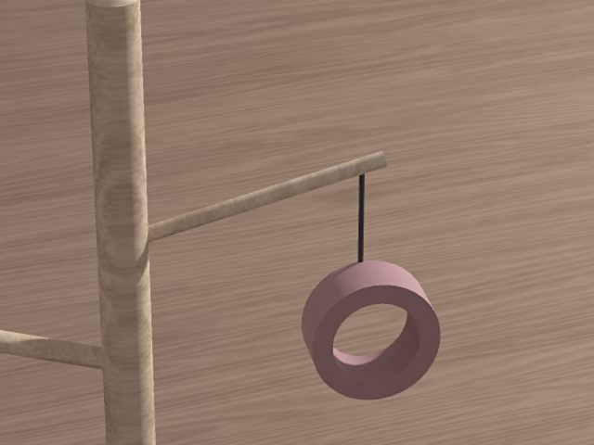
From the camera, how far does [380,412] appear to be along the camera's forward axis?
1.155 meters

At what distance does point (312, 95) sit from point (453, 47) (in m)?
0.144

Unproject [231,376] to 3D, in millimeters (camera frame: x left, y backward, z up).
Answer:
(37, -1188, -87)

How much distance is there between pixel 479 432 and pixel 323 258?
218 mm

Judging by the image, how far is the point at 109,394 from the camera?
760 millimetres

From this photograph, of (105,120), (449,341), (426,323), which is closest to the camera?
(105,120)

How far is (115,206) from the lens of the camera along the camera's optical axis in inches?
28.46

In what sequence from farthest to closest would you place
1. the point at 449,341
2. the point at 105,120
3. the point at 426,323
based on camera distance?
the point at 449,341, the point at 426,323, the point at 105,120

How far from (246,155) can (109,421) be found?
2.294ft

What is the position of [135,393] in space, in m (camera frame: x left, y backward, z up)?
(0.058, -0.757, -0.061)

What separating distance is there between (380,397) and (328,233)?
586mm

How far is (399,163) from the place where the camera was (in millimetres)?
1441

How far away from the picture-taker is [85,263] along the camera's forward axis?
1.310 metres

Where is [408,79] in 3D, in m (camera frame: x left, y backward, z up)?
(-0.083, -1.574, 0.107)

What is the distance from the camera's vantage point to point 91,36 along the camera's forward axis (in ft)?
2.292

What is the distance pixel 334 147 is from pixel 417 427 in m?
0.364

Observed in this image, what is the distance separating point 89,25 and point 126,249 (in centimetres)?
8.2

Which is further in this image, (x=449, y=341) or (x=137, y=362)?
(x=449, y=341)

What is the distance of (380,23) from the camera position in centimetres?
167.6

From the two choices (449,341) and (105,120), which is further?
(449,341)

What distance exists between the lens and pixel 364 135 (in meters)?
1.482

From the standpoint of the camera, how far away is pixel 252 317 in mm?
1249
